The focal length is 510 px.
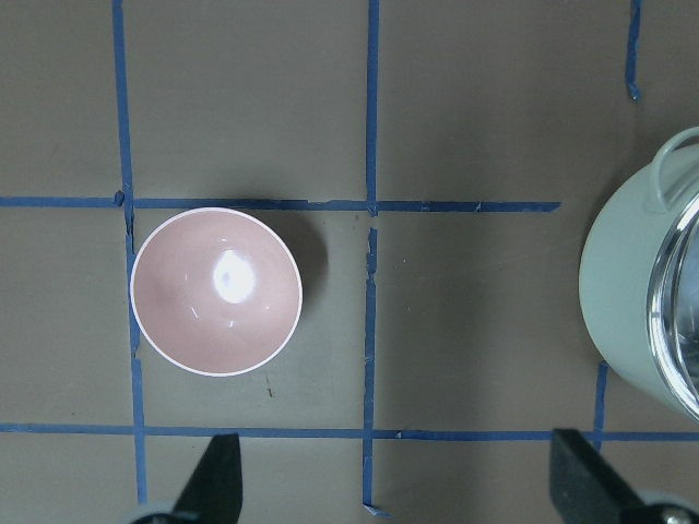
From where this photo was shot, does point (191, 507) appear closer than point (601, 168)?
Yes

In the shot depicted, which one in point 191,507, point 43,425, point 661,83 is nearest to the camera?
point 191,507

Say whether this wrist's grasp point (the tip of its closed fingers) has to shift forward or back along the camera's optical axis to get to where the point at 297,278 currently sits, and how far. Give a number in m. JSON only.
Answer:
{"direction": "forward", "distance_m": 0.272}

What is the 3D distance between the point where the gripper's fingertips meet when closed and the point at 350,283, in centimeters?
34.5

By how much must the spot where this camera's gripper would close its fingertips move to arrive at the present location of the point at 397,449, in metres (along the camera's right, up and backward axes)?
(0.033, -0.138, -0.368)

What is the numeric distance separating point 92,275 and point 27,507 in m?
0.269

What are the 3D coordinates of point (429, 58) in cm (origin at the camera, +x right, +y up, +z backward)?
(7.0, 18.9, -47.1)

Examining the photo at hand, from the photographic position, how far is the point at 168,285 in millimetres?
477

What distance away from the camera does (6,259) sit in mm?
501

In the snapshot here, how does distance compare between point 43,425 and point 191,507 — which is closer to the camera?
point 191,507

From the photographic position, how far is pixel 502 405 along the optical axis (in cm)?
52.0

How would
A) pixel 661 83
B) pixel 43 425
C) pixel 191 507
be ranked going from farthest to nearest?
pixel 43 425 → pixel 661 83 → pixel 191 507

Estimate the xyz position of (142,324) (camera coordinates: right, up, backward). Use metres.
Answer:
(-0.184, -0.055, -0.438)

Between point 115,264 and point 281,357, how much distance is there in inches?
7.44

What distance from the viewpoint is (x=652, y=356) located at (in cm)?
38.1

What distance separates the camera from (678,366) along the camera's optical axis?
38.3 cm

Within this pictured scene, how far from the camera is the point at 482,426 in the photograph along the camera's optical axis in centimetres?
52.4

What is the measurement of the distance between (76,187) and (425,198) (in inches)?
13.34

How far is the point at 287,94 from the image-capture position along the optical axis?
0.477m

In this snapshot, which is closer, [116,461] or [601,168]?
[601,168]

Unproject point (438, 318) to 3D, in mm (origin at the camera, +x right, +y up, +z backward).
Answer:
(84, -58, -507)

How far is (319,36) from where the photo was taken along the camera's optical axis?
1.538 feet

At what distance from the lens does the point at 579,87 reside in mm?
474

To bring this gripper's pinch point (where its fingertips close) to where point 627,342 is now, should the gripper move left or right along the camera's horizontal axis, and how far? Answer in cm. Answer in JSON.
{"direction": "right", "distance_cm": 21.1}

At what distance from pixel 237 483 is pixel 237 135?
1.294 feet

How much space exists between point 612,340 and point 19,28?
1.999 feet

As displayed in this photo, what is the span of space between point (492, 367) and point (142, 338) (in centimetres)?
35.7
